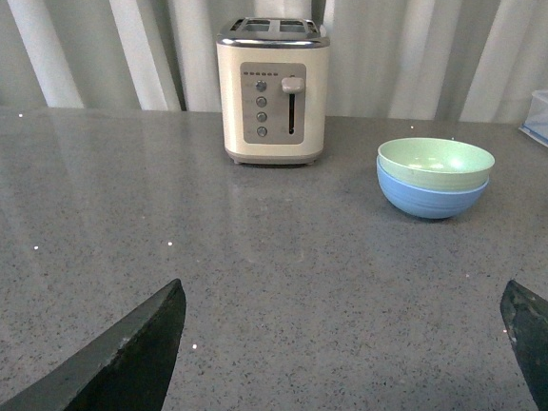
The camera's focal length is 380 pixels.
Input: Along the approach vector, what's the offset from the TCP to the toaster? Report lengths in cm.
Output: around 43.8 cm
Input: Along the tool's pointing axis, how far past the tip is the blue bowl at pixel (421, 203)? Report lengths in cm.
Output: around 30.1 cm
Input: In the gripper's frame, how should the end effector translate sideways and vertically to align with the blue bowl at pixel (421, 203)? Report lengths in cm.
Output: right: 12.5 cm and down: 13.5 cm
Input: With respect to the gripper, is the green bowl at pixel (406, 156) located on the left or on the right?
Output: right
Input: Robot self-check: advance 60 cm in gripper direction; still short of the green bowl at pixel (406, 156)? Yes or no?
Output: no
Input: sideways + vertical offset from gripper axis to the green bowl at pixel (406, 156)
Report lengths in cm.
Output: right: 12.8 cm and down: 11.7 cm
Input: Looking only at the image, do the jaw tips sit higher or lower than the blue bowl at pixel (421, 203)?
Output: lower
